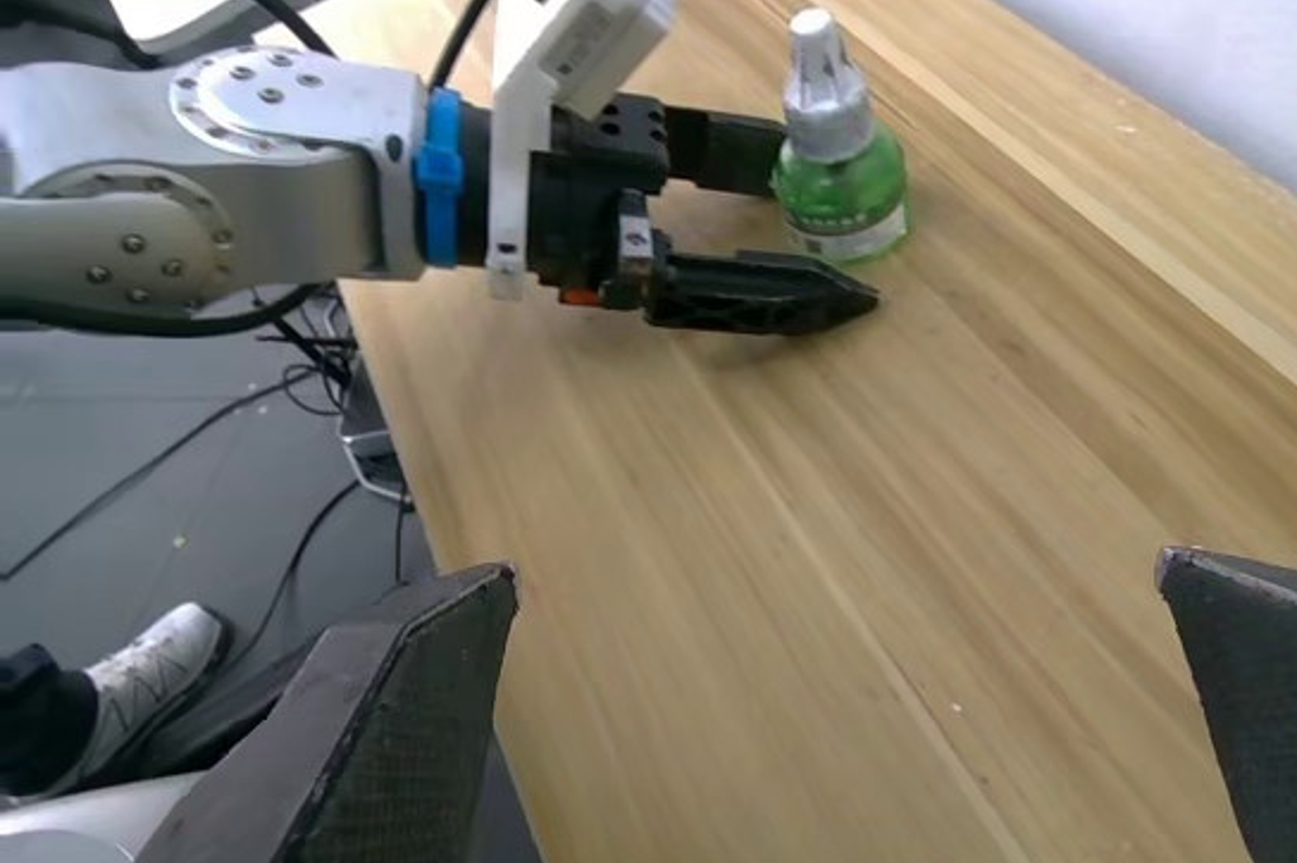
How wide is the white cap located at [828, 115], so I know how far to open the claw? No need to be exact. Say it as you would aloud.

Twenty-four millimetres

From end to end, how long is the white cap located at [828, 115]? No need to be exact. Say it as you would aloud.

Forty-two millimetres

